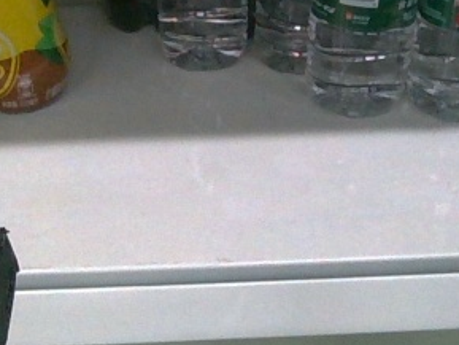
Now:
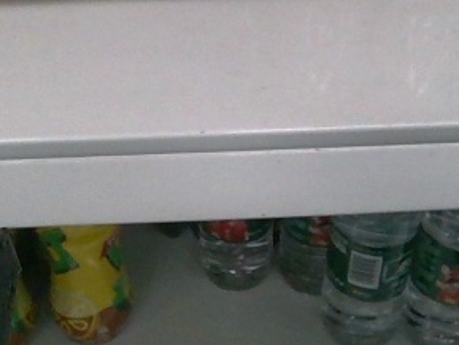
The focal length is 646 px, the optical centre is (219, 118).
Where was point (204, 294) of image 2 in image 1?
[160, 76]
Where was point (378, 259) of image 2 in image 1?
out of view
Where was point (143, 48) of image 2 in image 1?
out of view
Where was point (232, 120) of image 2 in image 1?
out of view
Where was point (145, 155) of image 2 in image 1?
out of view
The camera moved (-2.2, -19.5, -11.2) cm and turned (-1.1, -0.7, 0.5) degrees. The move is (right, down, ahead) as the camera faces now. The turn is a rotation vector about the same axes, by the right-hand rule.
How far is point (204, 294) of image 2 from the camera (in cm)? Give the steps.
Match in image 1: (160, 76)
Lens distortion: small
Corrected for the turn = (160, 76) rotated by (1.1, 0.7, -0.5) degrees = (167, 64)
Parallax in y = 64 - 294 = -230 px
Pixels from centre = 64 - 118 = -54 px
Depth = (focal length * move down - pixels from centre * move ahead) / parallax = (646 * (-19.5) - (-54) * (-11.2)) / (-230) = (-12597 - 604.8) / (-230) = -13201.8 / (-230) = 57.4 cm
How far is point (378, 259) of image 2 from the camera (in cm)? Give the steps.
Match in image 1: out of view, so can't triangulate
Estimated depth ≈ 46.1 cm
